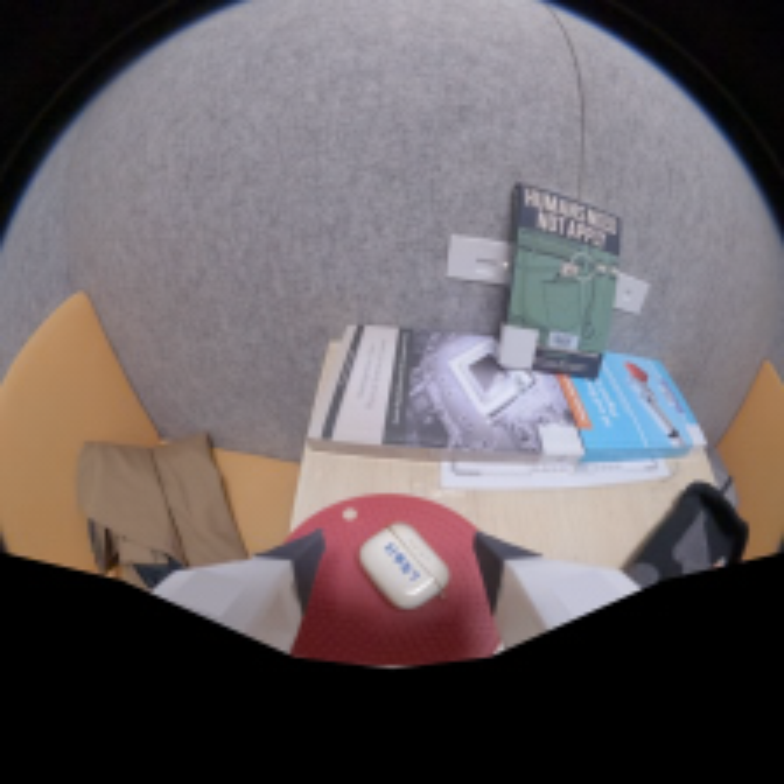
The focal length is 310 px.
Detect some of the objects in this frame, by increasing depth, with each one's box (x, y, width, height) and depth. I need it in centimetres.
1. red textured mat: [287, 494, 213, 171], 16.6 cm
2. white earbud case: [360, 522, 88, 87], 17.7 cm
3. white paper sheet: [441, 458, 231, 32], 25.9 cm
4. green book: [508, 186, 112, 192], 26.1 cm
5. blue book: [560, 354, 147, 108], 28.9 cm
6. gray book: [308, 326, 276, 136], 30.5 cm

